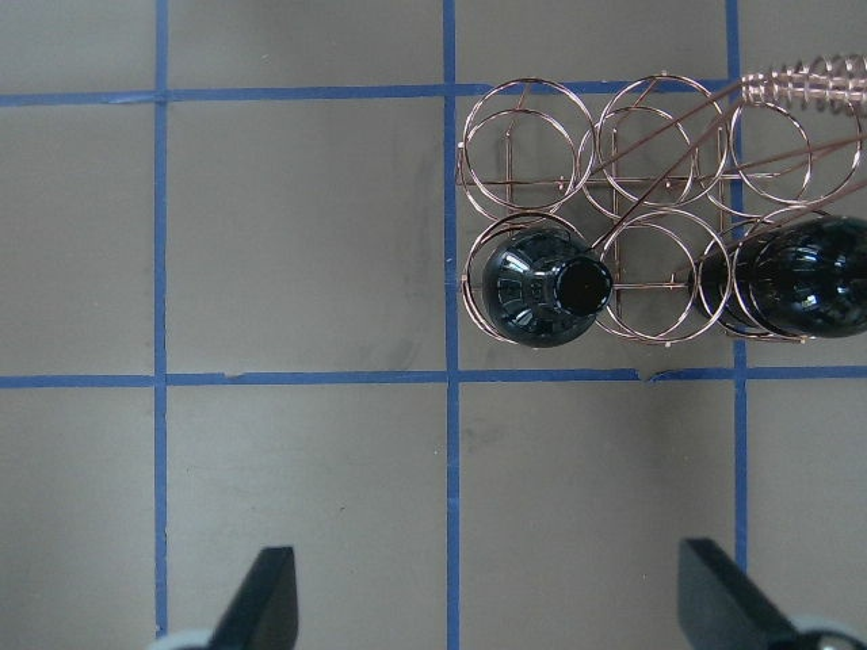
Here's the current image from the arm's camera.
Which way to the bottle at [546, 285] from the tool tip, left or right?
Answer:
Right
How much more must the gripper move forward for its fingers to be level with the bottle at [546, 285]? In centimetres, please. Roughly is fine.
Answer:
~13 centimetres
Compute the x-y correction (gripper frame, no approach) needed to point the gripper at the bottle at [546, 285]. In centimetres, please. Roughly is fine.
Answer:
4 centimetres right; 7 centimetres up
